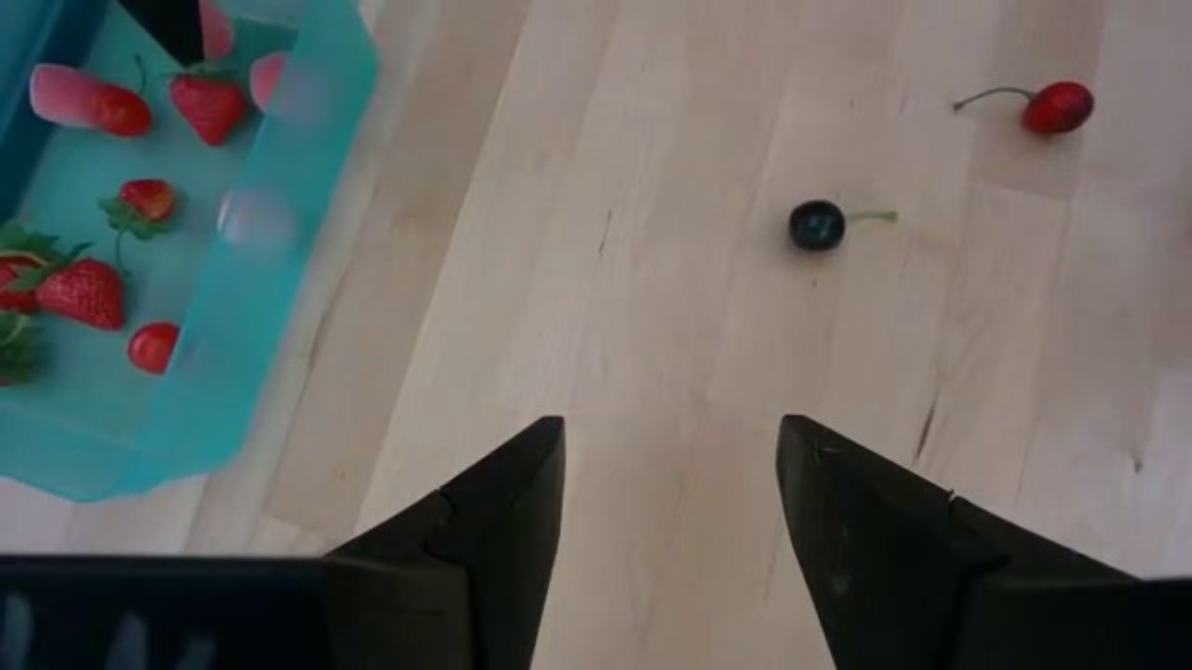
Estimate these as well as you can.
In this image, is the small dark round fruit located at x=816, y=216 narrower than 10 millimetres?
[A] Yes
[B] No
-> [B] No
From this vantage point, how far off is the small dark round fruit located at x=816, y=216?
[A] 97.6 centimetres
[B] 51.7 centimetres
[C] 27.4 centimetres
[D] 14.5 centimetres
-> [C] 27.4 centimetres
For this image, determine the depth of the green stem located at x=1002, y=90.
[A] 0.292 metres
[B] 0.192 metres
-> [A] 0.292 metres
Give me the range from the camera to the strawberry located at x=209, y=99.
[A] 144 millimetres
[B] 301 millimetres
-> [B] 301 millimetres
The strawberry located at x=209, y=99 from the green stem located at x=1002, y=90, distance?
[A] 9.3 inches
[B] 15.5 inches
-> [B] 15.5 inches
